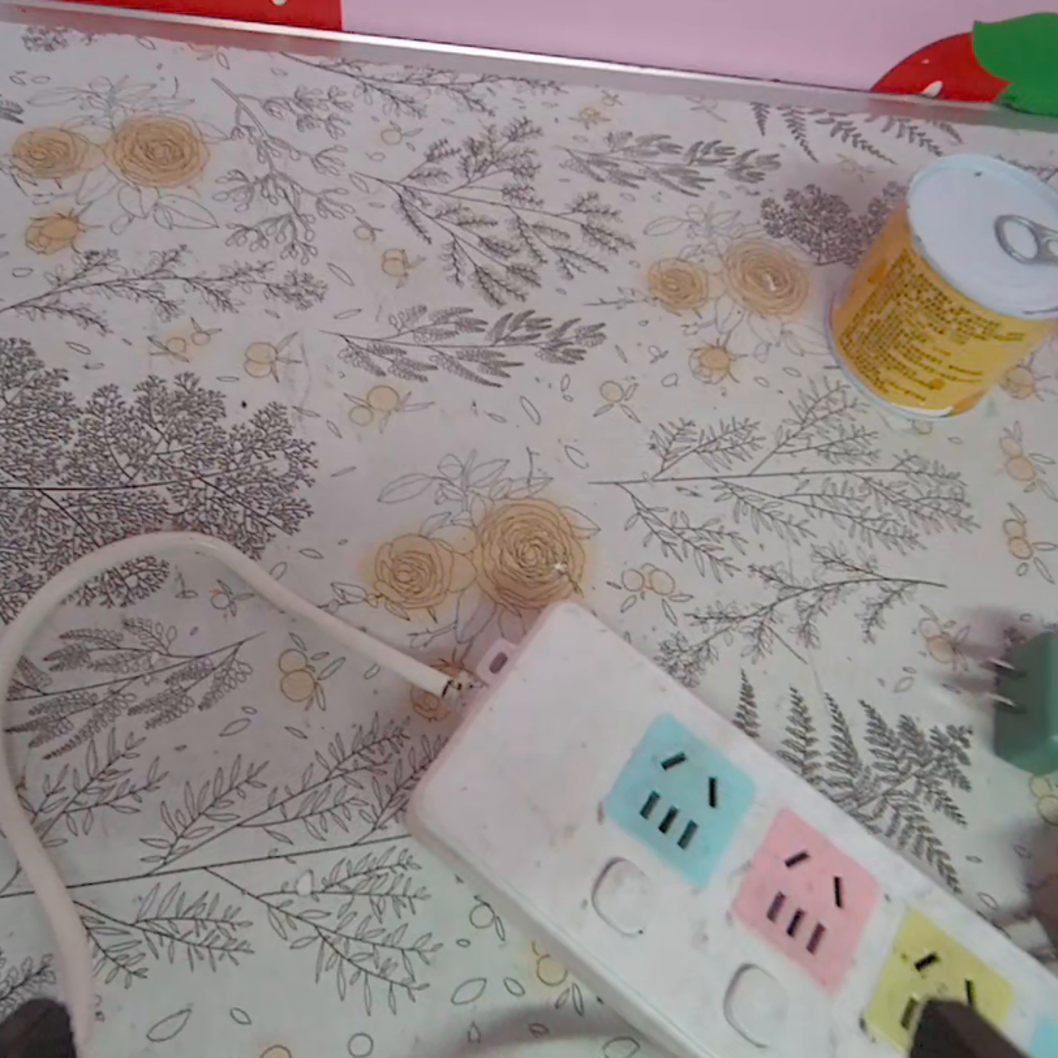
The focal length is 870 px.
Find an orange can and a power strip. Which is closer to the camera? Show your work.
Orange can: pixel (973, 269), depth ≈ 31.6 cm
Power strip: pixel (748, 925), depth ≈ 23.6 cm
Depths: 23.6 < 31.6
Closer: power strip
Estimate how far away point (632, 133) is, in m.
0.41
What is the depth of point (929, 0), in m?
0.44
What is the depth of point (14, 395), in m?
0.30
